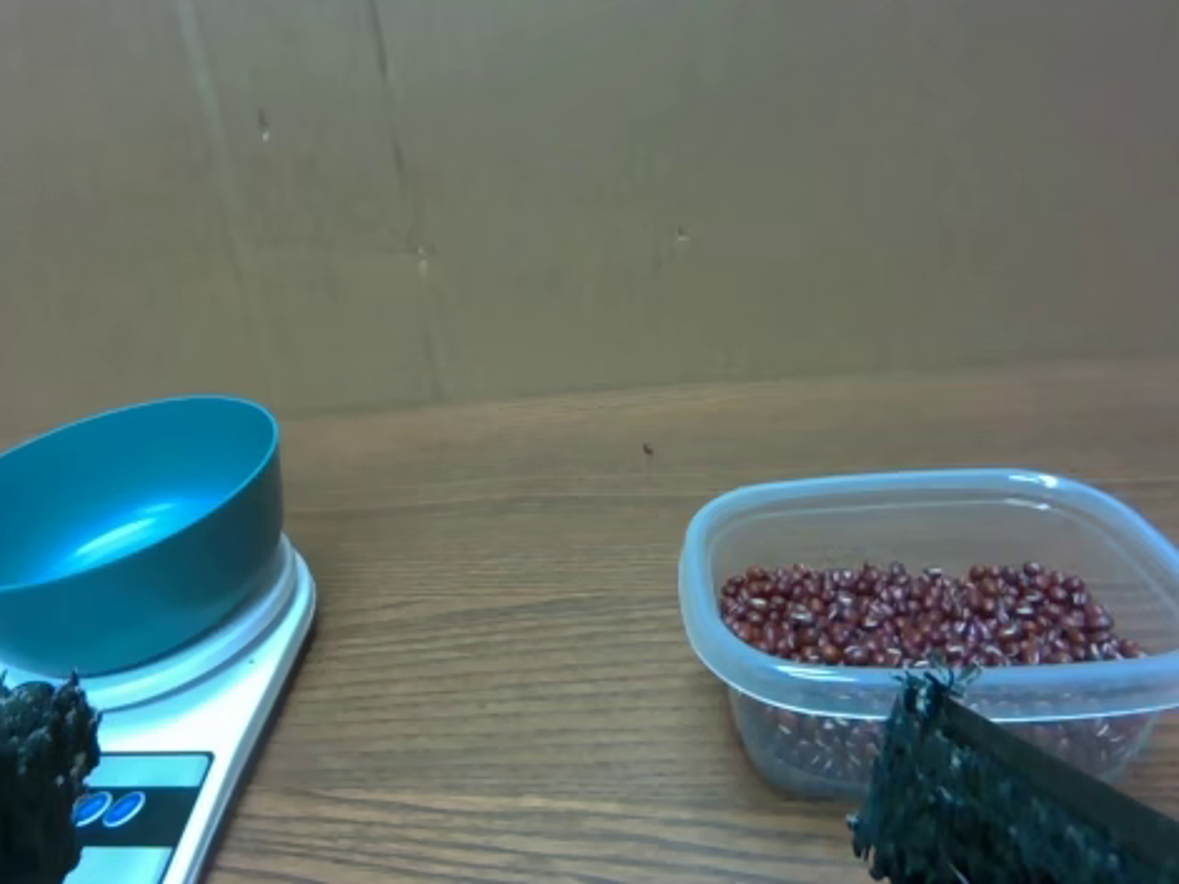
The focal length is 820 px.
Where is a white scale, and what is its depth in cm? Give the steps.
Position in the image: (188, 707)
Opposite edges: (100, 676), (255, 745)
Apparent size = sqrt((255 - 100)^2 + (745 - 676)^2) = 170 px
Real size ≈ 7.3 cm
Depth = focal length * real size / apparent size = 820 * 7.3 / 170 = 35.2 cm
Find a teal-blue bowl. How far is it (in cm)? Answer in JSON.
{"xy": [161, 492], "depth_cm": 44.3}
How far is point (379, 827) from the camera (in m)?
0.301
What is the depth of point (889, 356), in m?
0.575
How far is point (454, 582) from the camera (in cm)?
43.2
